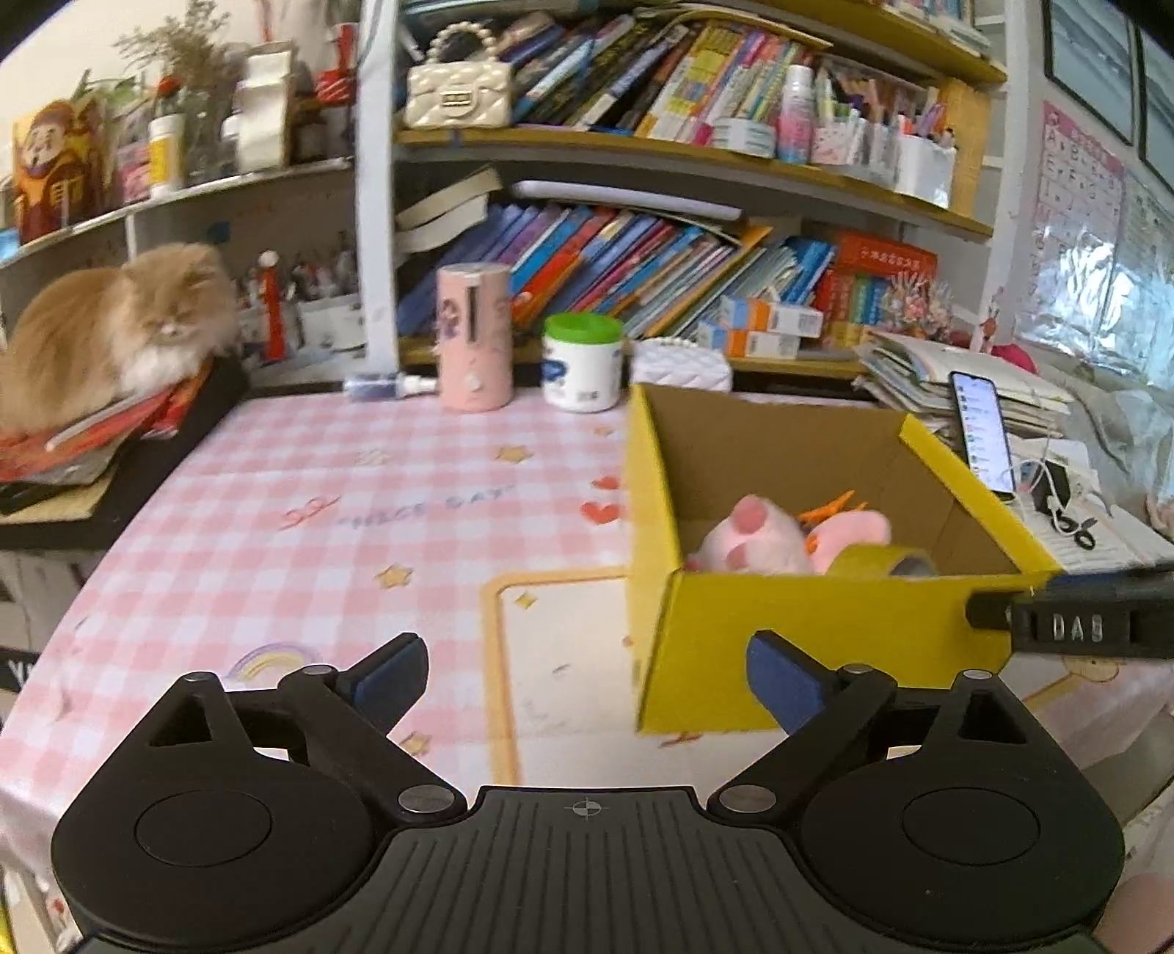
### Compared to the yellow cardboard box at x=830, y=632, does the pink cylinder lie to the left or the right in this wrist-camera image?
Left

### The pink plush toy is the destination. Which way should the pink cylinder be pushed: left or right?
Right

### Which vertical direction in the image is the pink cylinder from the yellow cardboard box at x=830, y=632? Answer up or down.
Up

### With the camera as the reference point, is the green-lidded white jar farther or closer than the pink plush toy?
Farther

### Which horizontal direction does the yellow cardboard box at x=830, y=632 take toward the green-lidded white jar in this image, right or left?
Left

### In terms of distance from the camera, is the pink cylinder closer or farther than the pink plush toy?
Farther

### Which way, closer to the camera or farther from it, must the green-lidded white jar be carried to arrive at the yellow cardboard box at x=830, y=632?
Closer

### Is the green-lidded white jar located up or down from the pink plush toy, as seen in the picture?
Up

